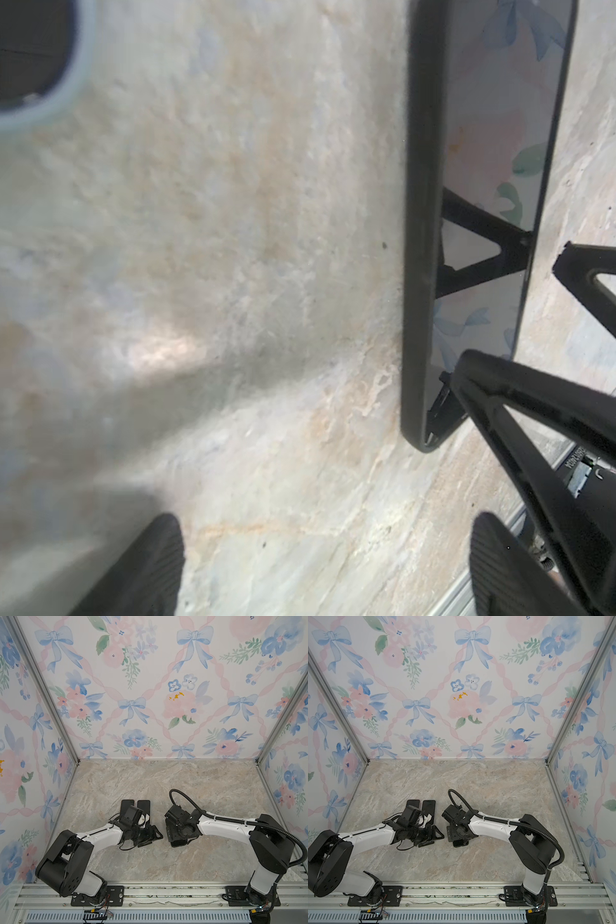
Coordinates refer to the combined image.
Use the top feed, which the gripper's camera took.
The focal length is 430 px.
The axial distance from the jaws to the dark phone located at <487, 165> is 7.3 centimetres.
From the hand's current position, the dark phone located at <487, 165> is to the right.
